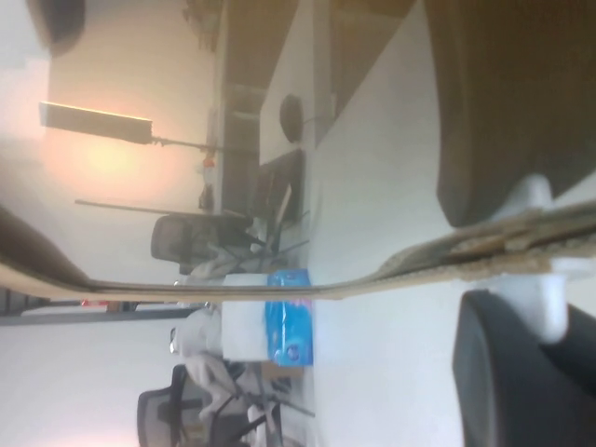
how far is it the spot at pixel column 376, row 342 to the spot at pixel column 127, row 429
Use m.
Roughly 2.36 m.
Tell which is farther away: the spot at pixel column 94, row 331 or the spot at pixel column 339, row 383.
The spot at pixel column 94, row 331.
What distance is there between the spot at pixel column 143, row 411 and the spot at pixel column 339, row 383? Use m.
Roughly 1.78 m.
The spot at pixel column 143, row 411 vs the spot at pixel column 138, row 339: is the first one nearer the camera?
Yes.
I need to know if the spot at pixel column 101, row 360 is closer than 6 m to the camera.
Yes.
